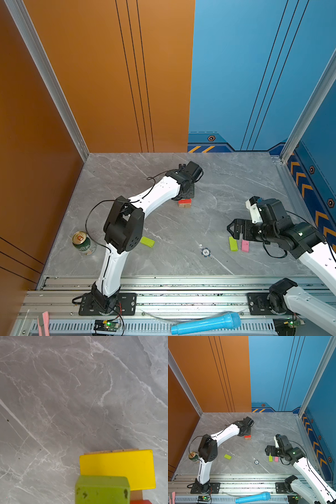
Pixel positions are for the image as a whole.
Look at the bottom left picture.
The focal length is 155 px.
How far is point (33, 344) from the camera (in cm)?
19.2
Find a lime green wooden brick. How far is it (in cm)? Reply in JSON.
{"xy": [102, 499], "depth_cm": 8.3}
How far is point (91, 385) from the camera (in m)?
0.19
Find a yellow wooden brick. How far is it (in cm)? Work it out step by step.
Position in the image: (117, 468)
Edge pixels: (80, 473), (154, 468)
Span in pixels = √((154 − 80)² + (473 − 468)²) = 74 px
Real span ≈ 5.9 cm
Depth = focal length × real span ÷ span in pixels = 155 × 5.9 ÷ 74 = 12.4 cm
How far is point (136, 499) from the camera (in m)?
0.14
